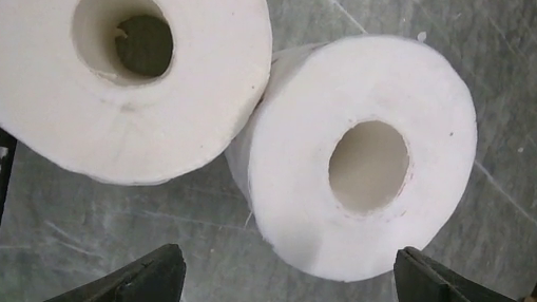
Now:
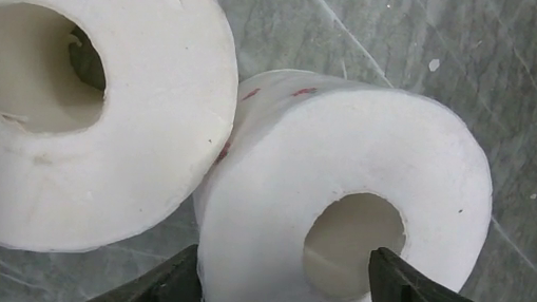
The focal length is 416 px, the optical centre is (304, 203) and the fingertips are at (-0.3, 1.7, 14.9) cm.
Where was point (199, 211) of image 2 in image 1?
[240, 157]
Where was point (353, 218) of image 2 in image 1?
[365, 147]
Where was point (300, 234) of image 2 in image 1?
[325, 156]
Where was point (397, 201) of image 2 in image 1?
[400, 126]
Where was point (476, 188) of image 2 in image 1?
[462, 114]
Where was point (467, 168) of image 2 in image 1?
[453, 97]
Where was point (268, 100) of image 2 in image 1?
[291, 59]
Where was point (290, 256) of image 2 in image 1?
[319, 175]
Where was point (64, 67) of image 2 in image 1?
[115, 55]
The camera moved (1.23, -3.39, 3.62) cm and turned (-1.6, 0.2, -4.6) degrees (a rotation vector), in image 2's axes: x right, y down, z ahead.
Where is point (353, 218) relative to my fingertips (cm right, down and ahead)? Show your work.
Same point in image 1: (365, 147)
Lens distortion: small
With the camera's turn undone = (365, 147) rotated by (1.6, -0.2, 4.6) degrees = (369, 140)
Shift in y = 140 − 218 = -78 px
Pixels from centre = 140 − 203 = -63 px
Depth = (focal length × move down − pixels from centre × move ahead) ÷ shift = (416 × (-3.39) − (-63) × 3.62) ÷ (-78) = (-1410.24 − (-228.06)) ÷ (-78) = -1182.18 ÷ (-78) = 15.2 cm
Right of the camera = (x − centre x) × depth ÷ focal length = (353 − 304) × 15.2 ÷ 416 = 1.8 cm
Down from the camera = (y − centre y) × depth ÷ focal length = (218 − 203) × 15.2 ÷ 416 = 0.5 cm
Offset = (right, down, depth) − fingertips = (1.8, 0.5, 15.2) − (-0.3, 1.7, 14.9) = (2.1, -1.2, 0.3) cm
Is that point where the fingertips would close? maybe
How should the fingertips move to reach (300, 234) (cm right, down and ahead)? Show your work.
Same point in image 1: (325, 156)
Lens distortion: small
With the camera's turn undone = (325, 156) rotated by (1.6, -0.2, 4.6) degrees = (328, 146)
Shift in y = 146 − 234 = -88 px
Pixels from centre = 146 − 203 = -57 px
Depth = (focal length × move down − pixels from centre × move ahead) ÷ shift = (416 × (-3.39) − (-57) × 3.62) ÷ (-88) = (-1410.24 − (-206.34)) ÷ (-88) = -1203.9 ÷ (-88) = 13.7 cm
Right of the camera = (x − centre x) × depth ÷ focal length = (300 − 304) × 13.7 ÷ 416 = -0.1 cm
Down from the camera = (y − centre y) × depth ÷ focal length = (234 − 203) × 13.7 ÷ 416 = 1.0 cm
Offset = (right, down, depth) − fingertips = (-0.1, 1.0, 13.7) − (-0.3, 1.7, 14.9) = (0.2, -0.7, -1.2) cm
Is that point where the fingertips would close? maybe
